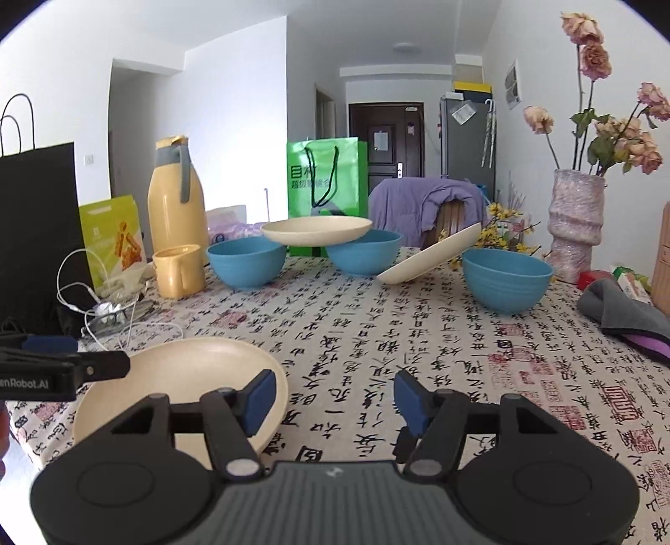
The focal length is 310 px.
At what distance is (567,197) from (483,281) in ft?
1.116

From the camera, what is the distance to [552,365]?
0.284 metres

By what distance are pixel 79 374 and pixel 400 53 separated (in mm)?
4506

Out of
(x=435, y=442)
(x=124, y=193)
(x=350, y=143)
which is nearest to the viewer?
(x=435, y=442)

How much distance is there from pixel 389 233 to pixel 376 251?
104mm

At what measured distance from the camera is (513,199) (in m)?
2.043

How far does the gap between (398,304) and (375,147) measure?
186.71 inches

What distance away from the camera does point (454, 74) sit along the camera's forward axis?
3006 mm

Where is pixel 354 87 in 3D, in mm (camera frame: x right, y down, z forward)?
(290, -3400, 4059)

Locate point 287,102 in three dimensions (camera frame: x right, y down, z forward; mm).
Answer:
(-462, -1905, 2496)

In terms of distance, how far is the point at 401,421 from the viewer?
0.773 feet

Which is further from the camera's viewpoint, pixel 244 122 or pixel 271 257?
pixel 244 122

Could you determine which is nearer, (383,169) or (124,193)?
(124,193)

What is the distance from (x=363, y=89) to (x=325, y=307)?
492.2 cm

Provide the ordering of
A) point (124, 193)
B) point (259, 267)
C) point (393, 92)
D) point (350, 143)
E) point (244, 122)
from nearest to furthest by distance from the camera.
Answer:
point (259, 267) < point (350, 143) < point (244, 122) < point (124, 193) < point (393, 92)

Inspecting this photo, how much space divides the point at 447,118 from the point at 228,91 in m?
2.232

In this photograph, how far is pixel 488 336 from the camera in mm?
353

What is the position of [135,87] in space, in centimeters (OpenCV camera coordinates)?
(-267.1, -286.9, 273.4)

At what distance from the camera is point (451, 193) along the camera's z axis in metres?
1.156

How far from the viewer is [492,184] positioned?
8.751 ft

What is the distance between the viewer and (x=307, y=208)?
67.8cm

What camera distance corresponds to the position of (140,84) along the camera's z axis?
2702mm
